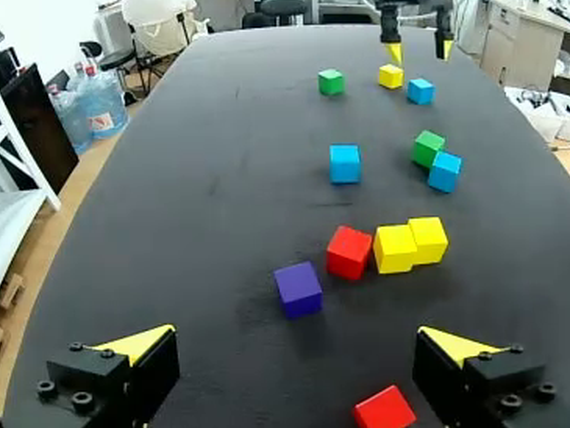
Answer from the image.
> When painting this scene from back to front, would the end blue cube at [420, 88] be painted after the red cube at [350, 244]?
no
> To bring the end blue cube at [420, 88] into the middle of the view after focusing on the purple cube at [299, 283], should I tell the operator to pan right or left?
right
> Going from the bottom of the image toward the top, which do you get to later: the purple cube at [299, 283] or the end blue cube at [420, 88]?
the end blue cube
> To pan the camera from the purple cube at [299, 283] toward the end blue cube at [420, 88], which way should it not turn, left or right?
left
